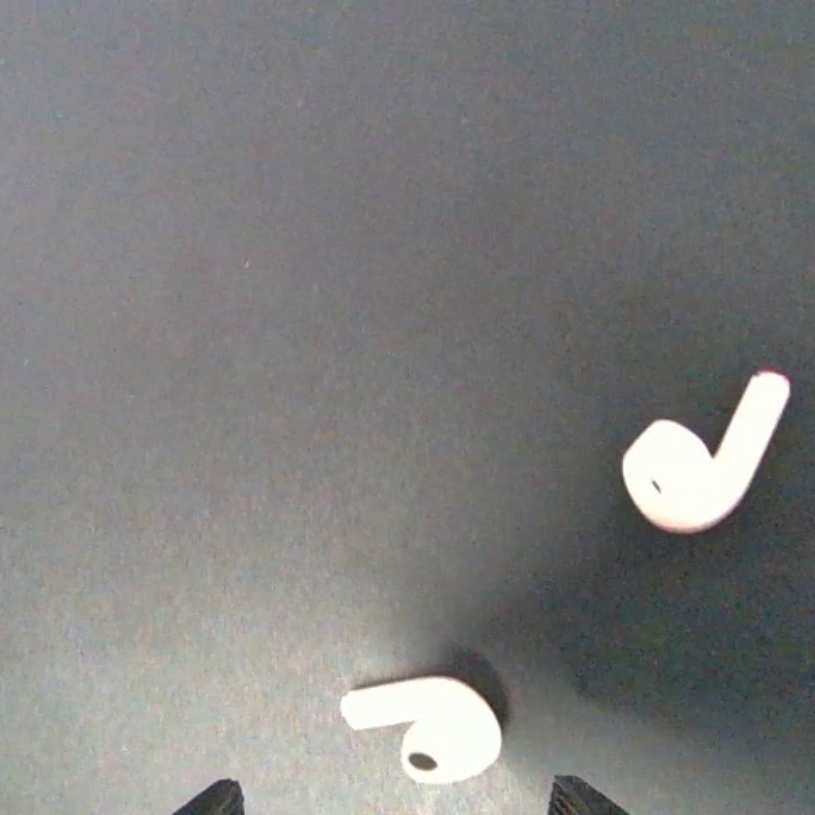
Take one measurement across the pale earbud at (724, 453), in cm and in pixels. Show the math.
Real size ≈ 2.6 cm
Edges: (633, 498), (774, 430)
Size in the image = √((774 - 633)² + (498 - 430)²) = 157 px
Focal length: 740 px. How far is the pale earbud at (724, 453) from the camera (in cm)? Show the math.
Distance = focal length × real size / size in the image = 740 × 2.6 / 157 = 12.3 cm
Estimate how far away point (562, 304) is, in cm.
14.0
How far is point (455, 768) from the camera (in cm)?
13.0
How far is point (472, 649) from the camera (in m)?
0.14
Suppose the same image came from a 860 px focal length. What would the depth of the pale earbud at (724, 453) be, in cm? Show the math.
Distance = focal length × real size / size in the image = 860 × 2.6 / 157 = 14.2 cm
